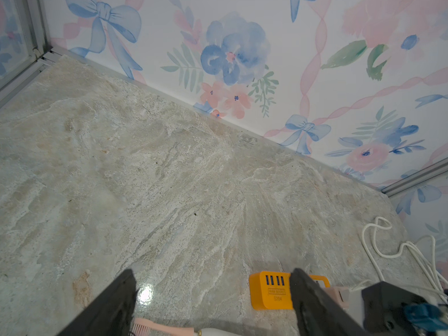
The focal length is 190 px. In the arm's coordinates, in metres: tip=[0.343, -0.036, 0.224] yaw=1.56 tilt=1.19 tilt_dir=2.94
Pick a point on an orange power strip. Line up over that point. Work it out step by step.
Orange power strip: pixel (268, 283)
Spot straight below the gripper: (143, 311)
Offset right in the image ≈ 0.181 m
Offset up in the image ≈ 0.037 m
Image right, in the arm's axes = (cos(yaw), sin(yaw)) = (cos(1.56), sin(1.56)) = (0.011, 1.000)
Image up, in the arm's axes = (-sin(yaw), cos(yaw)) = (-1.000, 0.011)
Move = offset right · image right + offset up · image up = 0.181 · (0.011, 1.000) + 0.037 · (-1.000, 0.011) = (-0.035, 0.181) m
Target = tip + move = (0.343, -0.036) + (-0.035, 0.181) = (0.308, 0.145) m
Length of the move = √((-0.035)² + 0.181²) = 0.184 m
Lined up before the move (within 0.02 m)? 0.184 ≥ 0.02, so no
